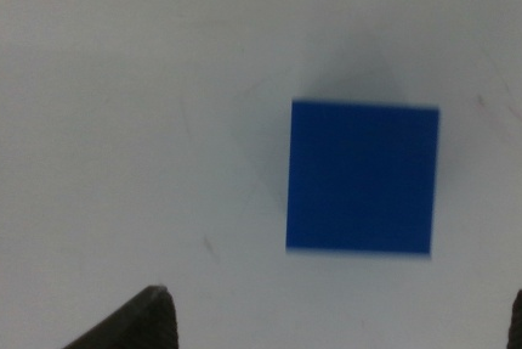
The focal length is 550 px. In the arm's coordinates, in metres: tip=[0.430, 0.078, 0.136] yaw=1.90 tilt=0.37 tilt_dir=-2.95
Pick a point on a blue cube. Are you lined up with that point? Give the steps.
Blue cube: at (364, 179)
Where the gripper would land: (314, 259)
Gap right in the picture ≈ 0.015 m
Gap up in the picture ≈ 0.034 m
Picture right, in the arm's axes = (cos(yaw), sin(yaw)) = (cos(1.90), sin(1.90)) = (-0.323, 0.946)
Picture up, in the arm's axes = (-sin(yaw), cos(yaw)) = (-0.946, -0.323)
Move = gap right · picture right + gap up · picture up = 0.015 · (-0.323, 0.946) + 0.034 · (-0.946, -0.323) = (-0.037, 0.003) m
Goal = tip + move = (0.430, 0.078) + (-0.037, 0.003) = (0.393, 0.081) m
Distance to move = √((-0.037)² + 0.003²) = 0.037 m
Lined up (within 0.02 m)? 0.037 ≥ 0.02, so no
